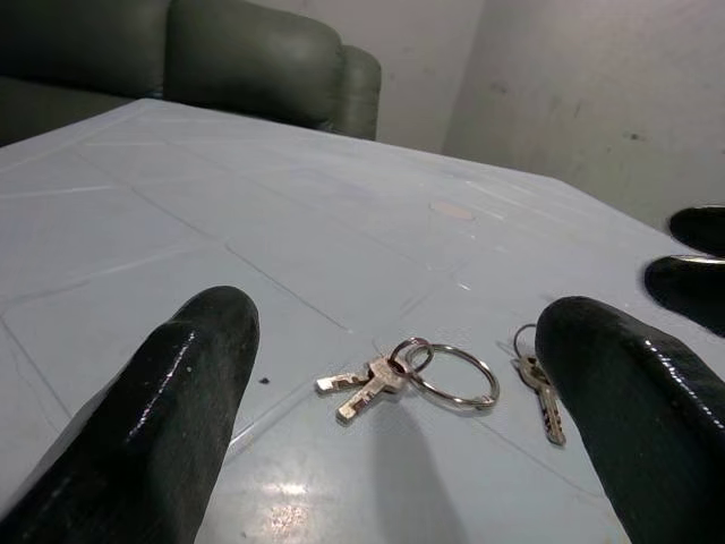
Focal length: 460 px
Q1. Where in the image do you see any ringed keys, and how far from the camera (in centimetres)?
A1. (x=408, y=373), 19 centimeters

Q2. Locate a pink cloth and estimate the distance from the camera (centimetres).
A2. I can't find the pink cloth in this picture.

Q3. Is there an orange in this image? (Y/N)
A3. N.

